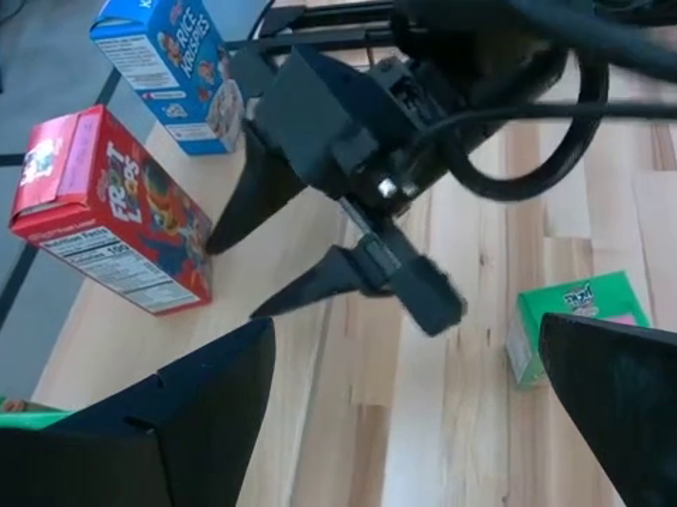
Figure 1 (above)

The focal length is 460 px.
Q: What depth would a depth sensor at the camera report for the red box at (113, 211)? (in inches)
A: 9.7 in.
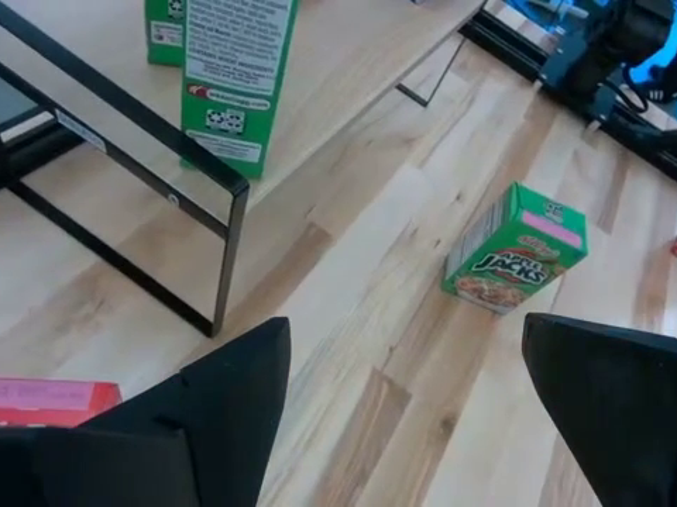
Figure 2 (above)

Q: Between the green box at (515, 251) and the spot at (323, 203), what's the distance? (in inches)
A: 7.3 in.
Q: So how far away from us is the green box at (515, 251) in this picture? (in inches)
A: 14.4 in.
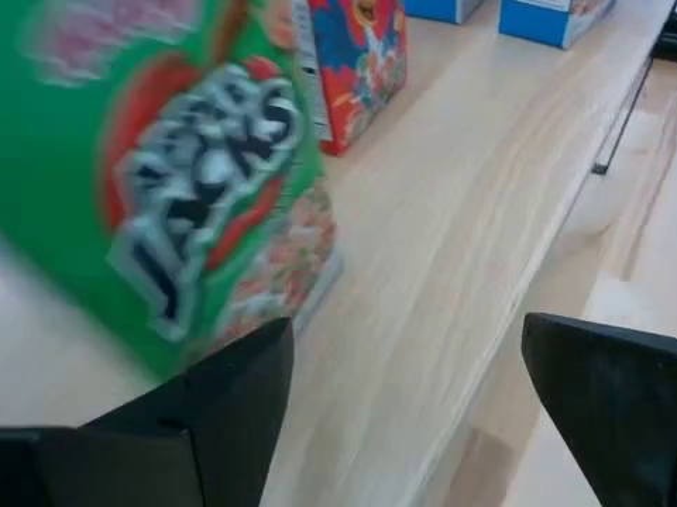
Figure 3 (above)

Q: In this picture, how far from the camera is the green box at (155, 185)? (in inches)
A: 3.9 in.
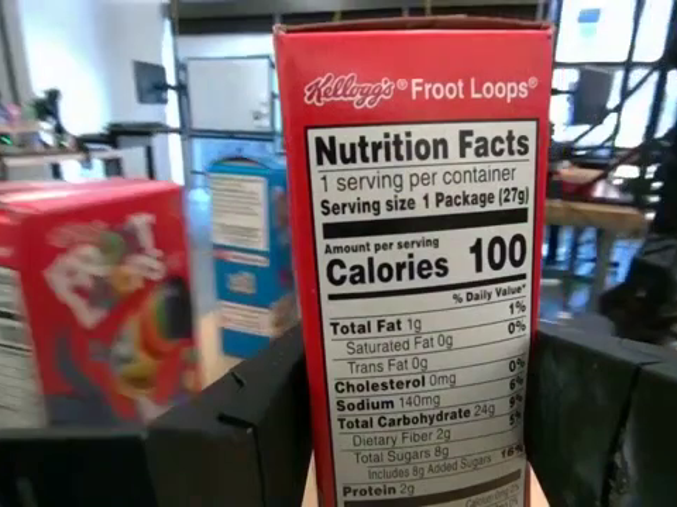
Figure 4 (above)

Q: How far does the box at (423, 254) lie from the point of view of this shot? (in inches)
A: 3.0 in.
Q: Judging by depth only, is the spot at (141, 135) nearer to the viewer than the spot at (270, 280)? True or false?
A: False.
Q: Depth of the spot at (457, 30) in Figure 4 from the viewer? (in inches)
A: 2.7 in.
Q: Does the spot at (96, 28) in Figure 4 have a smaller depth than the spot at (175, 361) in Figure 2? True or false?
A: False.
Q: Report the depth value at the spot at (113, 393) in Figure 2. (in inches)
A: 8.1 in.
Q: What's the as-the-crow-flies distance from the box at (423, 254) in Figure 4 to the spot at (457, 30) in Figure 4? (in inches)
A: 1.4 in.
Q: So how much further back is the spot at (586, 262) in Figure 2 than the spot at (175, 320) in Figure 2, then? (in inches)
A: 6.9 in.
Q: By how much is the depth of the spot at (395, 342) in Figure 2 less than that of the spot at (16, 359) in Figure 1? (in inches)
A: 43.9 in.
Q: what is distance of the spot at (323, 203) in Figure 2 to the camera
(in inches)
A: 17.7 in.
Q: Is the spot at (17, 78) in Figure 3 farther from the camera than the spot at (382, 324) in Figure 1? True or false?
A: False.
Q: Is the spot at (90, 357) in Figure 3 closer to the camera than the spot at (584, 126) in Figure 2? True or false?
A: True.
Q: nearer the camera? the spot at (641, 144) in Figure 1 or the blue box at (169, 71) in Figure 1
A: The blue box at (169, 71) in Figure 1.
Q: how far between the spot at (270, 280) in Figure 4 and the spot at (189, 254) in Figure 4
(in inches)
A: 3.0 in.
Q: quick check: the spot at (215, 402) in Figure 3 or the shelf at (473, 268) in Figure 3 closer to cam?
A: The spot at (215, 402) in Figure 3.
